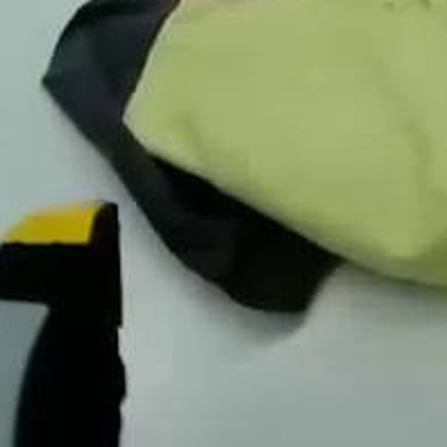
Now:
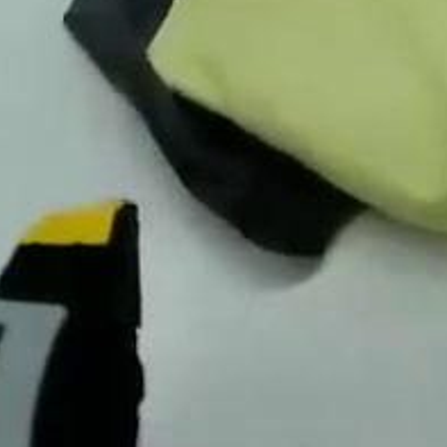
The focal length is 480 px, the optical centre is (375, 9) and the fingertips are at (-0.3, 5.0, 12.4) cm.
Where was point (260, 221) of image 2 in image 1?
[243, 281]
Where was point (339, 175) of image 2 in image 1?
[318, 233]
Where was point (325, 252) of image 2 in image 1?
[308, 308]
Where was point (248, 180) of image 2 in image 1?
[231, 244]
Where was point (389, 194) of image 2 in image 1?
[368, 250]
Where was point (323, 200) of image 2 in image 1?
[304, 257]
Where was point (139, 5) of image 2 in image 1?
[114, 63]
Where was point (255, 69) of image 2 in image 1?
[230, 124]
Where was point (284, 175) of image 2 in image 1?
[265, 237]
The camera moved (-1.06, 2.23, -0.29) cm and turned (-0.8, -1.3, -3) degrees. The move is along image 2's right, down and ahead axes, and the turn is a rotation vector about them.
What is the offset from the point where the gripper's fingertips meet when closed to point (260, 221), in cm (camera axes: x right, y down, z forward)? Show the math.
Same point in image 1: (243, 281)
Lens distortion: too large to triangulate
Estimated depth ≈ 17.1 cm
Right of the camera ≈ -4.5 cm
Down from the camera ≈ 8.3 cm
Offset = (right, down, depth) − fingertips = (-4.5, 8.3, 17.1) − (-0.3, 5.0, 12.4) = (-4.2, 3.3, 4.7) cm
Would closing now pinch that exact spot? no
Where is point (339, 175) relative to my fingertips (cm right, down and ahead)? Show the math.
Same point in image 1: (318, 233)
Lens distortion: too large to triangulate
Estimated depth ≈ 19.4 cm
Right of the camera ≈ -1.5 cm
Down from the camera ≈ 7.0 cm
Offset = (right, down, depth) − fingertips = (-1.5, 7.0, 19.4) − (-0.3, 5.0, 12.4) = (-1.2, 2.0, 7.0) cm
Would closing now pinch that exact spot? no
